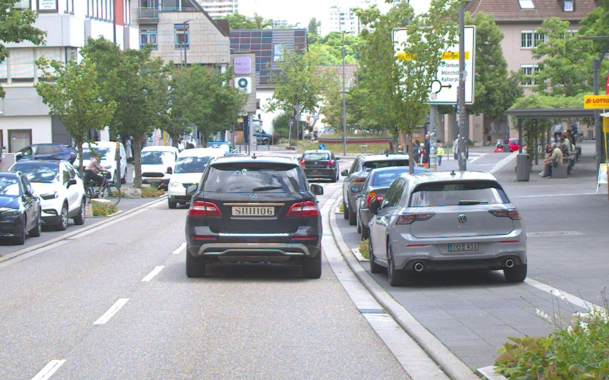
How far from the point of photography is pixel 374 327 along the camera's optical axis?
600 inches

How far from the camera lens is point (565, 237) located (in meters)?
29.2

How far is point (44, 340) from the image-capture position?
13882 millimetres

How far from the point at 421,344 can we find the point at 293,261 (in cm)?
722

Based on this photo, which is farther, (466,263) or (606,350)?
(466,263)

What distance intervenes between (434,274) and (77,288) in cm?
459

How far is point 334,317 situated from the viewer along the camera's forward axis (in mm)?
16400

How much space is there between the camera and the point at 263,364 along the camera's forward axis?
12.0 m

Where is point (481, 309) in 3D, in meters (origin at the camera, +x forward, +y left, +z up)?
(16.57, -1.90, -1.28)

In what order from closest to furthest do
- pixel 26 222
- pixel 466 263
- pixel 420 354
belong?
pixel 420 354 → pixel 466 263 → pixel 26 222

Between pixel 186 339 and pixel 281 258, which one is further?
pixel 281 258

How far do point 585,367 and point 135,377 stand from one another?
339 cm

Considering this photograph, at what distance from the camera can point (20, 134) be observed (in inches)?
3075

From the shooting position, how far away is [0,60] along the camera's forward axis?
25911 millimetres

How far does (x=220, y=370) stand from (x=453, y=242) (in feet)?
25.7

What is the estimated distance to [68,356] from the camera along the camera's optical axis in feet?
41.6

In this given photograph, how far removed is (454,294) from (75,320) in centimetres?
506

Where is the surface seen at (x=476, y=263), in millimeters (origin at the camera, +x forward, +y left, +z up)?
(19263, -2150, -917)

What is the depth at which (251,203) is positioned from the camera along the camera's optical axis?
20.6 meters

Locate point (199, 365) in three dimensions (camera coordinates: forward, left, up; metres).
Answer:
(12.03, 0.82, -1.37)

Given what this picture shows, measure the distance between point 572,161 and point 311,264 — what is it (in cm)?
3912

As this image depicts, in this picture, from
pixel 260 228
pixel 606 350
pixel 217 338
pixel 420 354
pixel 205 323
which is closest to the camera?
pixel 606 350

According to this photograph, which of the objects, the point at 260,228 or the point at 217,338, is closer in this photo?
the point at 217,338
